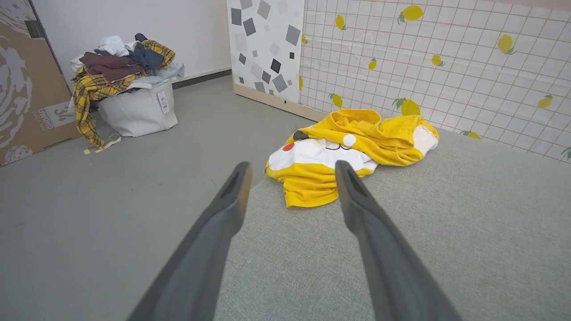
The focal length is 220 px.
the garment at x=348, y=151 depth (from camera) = 314 mm
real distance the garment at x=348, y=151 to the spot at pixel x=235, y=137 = 887 mm
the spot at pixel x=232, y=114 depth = 1344 mm
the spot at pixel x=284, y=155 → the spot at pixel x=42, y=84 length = 1234 mm
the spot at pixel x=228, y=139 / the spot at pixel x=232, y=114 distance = 287 mm
